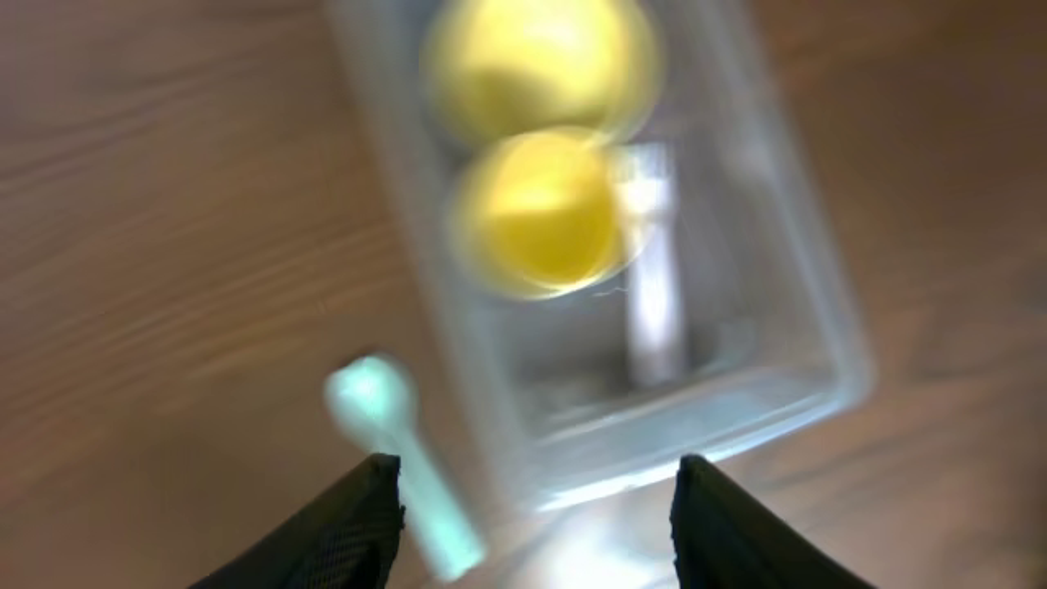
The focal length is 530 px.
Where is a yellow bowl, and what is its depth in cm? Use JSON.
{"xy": [535, 64], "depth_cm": 34.7}
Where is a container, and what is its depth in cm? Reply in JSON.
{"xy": [583, 434], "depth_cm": 36.1}
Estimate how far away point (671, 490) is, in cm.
35.9
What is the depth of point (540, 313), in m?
0.366
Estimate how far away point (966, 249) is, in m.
0.361
